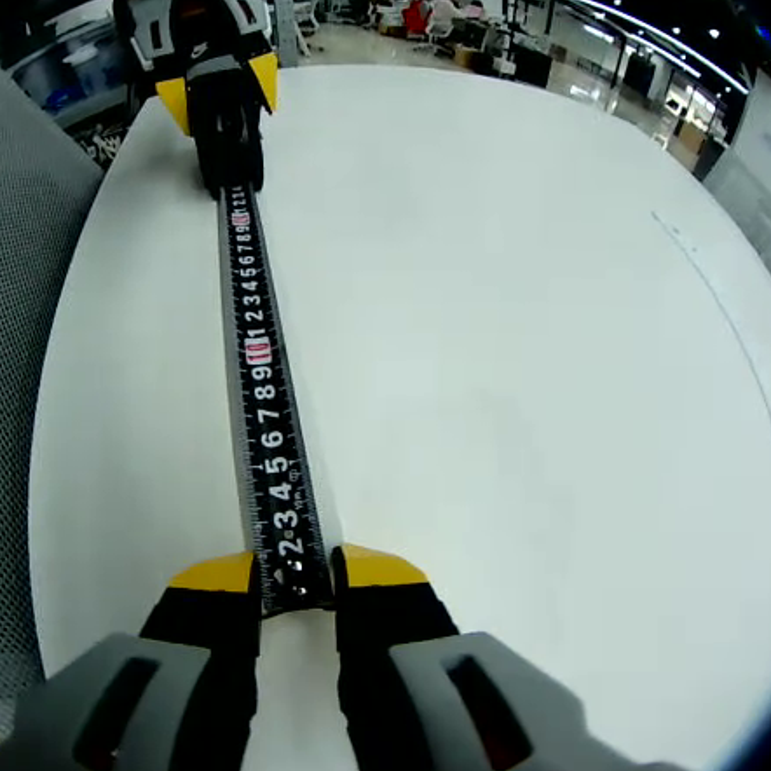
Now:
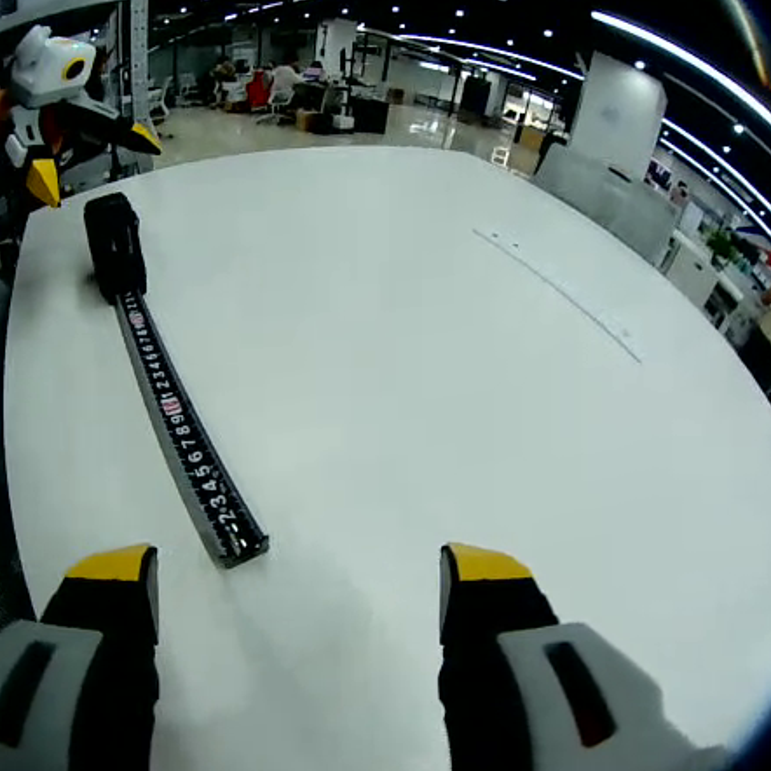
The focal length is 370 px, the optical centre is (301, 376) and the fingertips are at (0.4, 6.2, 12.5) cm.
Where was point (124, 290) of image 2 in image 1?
[232, 183]
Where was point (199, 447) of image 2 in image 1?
[281, 421]
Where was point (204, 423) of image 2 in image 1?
[292, 364]
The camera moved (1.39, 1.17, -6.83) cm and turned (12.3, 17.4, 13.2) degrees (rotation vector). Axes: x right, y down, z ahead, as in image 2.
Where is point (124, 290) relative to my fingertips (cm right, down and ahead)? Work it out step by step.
Match in image 1: (232, 183)
Lens distortion: too large to triangulate
Depth ≈ 28.9 cm
Right of the camera ≈ -15.4 cm
Down from the camera ≈ -7.5 cm
From the fingertips = (right, down, depth) - fingertips = (-15.4, -7.5, 28.9) - (0.4, 6.2, 12.5) = (-15.8, -13.7, 16.4) cm
Would the fingertips close on that exact spot? no
